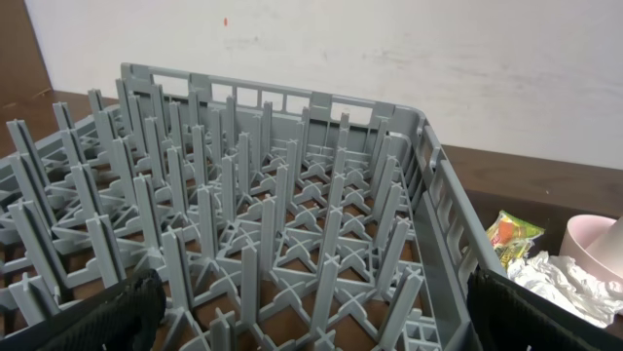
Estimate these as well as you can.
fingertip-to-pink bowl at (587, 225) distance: 425 mm.
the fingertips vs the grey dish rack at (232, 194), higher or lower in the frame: Lower.
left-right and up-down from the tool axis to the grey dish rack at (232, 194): Left: 81 mm and down: 81 mm.
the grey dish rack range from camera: 312 mm.
